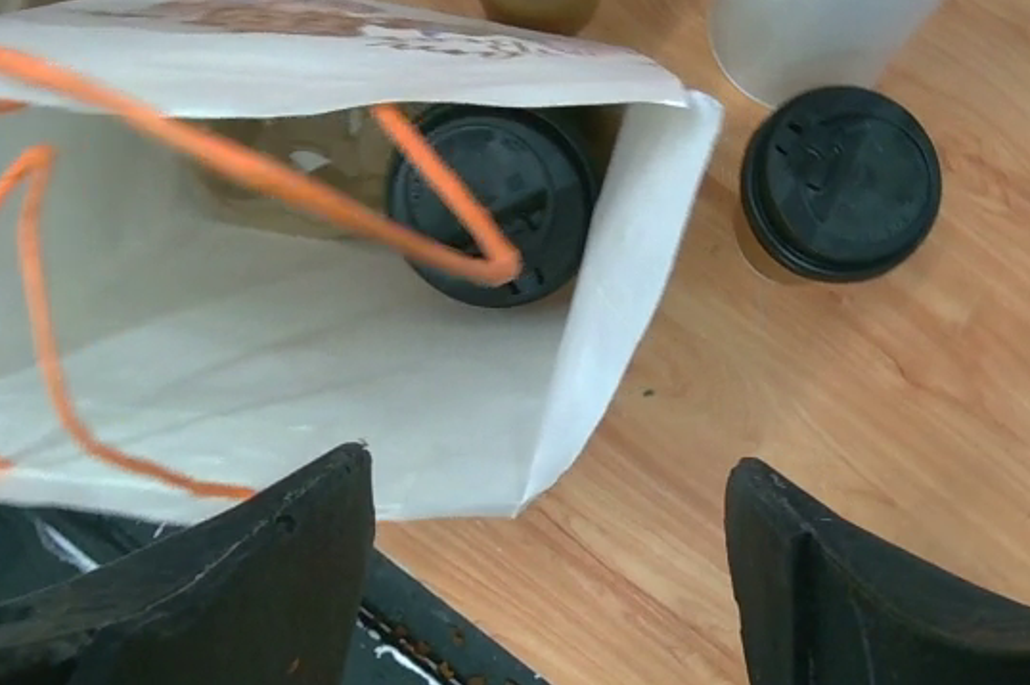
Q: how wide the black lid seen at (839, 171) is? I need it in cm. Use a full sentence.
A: A grasp on the black lid seen at (839, 171) requires a jaw opening of about 8.7 centimetres.
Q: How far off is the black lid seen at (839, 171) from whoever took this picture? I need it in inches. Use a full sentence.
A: The black lid seen at (839, 171) lies at roughly 14.1 inches from the camera.
